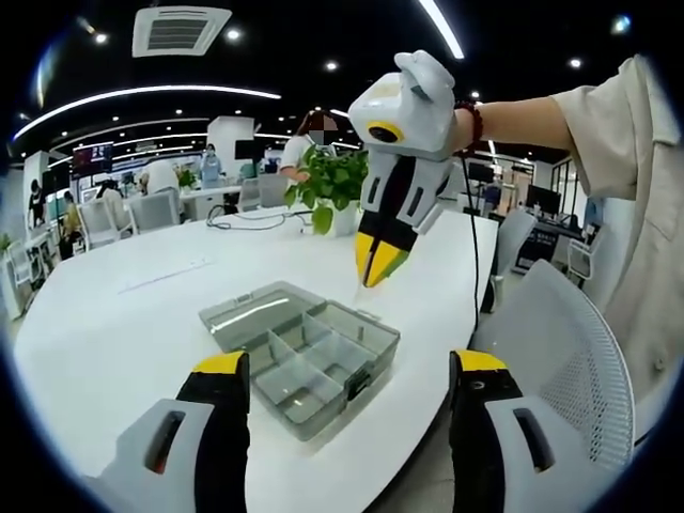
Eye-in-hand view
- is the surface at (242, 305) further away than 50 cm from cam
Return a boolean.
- false
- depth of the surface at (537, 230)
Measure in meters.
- 2.022 m
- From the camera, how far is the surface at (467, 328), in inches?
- 12.8 in
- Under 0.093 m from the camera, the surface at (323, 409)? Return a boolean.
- false
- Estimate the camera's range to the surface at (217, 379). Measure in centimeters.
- 7.5 cm
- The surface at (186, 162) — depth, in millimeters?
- 4348 mm
